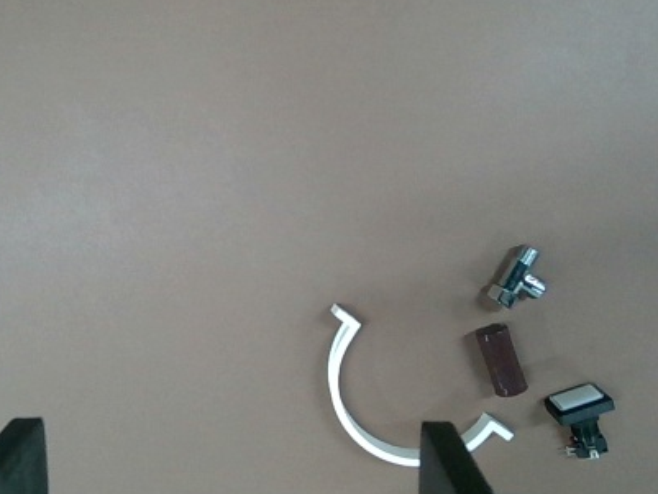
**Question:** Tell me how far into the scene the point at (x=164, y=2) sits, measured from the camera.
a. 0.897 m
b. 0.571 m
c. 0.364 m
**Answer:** b

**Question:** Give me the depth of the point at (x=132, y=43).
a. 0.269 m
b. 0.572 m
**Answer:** b

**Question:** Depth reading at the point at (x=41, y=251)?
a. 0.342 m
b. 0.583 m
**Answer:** b

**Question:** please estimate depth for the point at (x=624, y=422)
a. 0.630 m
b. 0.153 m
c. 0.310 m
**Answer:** a

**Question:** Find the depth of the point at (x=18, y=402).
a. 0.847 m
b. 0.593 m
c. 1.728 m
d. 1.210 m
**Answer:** b

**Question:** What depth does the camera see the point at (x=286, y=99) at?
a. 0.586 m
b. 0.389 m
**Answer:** a

